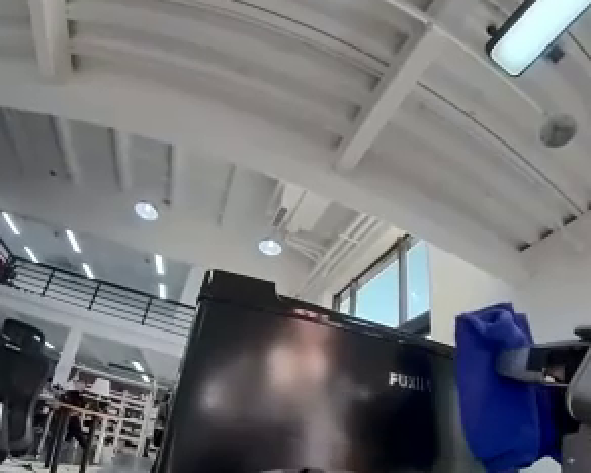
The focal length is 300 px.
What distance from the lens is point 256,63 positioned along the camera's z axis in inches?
70.96

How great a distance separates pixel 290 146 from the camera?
79.61 inches

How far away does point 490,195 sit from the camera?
2.221 m

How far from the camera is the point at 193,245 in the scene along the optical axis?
6071mm

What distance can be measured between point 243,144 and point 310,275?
5.254 metres

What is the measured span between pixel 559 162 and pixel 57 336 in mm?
8022

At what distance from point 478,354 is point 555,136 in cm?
171.0

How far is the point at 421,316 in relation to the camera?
4093 millimetres

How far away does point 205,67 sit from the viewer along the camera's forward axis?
183.0 centimetres

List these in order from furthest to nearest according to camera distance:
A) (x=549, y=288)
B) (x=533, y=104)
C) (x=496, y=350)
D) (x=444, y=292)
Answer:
1. (x=444, y=292)
2. (x=549, y=288)
3. (x=533, y=104)
4. (x=496, y=350)

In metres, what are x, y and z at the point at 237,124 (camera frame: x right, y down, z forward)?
(-0.362, -0.723, 1.978)

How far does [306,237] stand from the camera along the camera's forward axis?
6709 millimetres

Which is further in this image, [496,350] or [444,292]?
[444,292]

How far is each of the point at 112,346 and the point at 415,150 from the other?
591.2 cm

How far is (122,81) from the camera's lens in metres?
1.854

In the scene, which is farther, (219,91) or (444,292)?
(444,292)

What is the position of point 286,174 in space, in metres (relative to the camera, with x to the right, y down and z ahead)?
(-0.059, -0.404, 2.048)

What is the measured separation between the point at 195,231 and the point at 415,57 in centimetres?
550.7

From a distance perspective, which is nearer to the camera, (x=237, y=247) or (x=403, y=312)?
(x=403, y=312)

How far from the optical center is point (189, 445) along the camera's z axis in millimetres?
183

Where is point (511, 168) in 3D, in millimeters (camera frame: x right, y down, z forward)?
(1534, -565, 2004)

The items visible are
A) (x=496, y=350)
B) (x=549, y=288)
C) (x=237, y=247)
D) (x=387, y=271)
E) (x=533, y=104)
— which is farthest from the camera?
(x=237, y=247)

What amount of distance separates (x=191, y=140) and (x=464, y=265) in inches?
119.20
